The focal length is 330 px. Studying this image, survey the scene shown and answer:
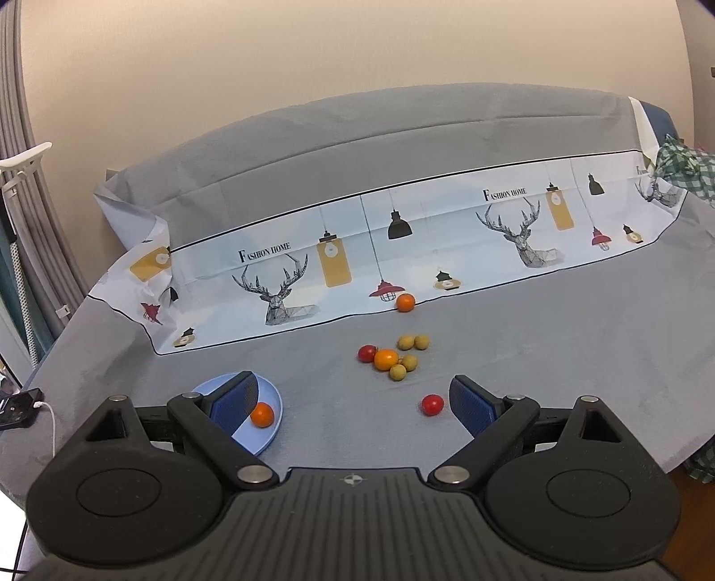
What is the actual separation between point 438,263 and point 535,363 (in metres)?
0.357

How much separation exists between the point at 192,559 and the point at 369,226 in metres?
0.760

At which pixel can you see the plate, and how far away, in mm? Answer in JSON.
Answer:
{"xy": [273, 431], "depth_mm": 440}

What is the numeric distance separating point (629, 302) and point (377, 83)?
0.808 meters

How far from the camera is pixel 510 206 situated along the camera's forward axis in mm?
752

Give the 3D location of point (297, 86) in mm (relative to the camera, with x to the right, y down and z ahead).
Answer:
(-150, -562, 745)

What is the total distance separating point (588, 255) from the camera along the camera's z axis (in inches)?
27.31

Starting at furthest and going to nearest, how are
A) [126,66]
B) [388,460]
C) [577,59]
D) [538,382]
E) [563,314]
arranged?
[577,59] > [126,66] > [563,314] > [538,382] > [388,460]

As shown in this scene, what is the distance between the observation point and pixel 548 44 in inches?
27.01

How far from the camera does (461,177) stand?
0.741 meters

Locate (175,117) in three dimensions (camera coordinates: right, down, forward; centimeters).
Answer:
(-50.5, -51.3, 74.3)

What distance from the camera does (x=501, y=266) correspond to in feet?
2.376

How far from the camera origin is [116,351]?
0.523m

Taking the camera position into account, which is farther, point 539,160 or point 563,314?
point 539,160

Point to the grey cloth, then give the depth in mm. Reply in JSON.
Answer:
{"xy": [559, 322], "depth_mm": 541}

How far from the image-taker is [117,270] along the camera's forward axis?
0.635 meters

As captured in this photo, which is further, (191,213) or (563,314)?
(191,213)

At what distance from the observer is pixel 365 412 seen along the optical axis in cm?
47.4

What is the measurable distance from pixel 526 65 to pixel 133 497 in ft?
3.771
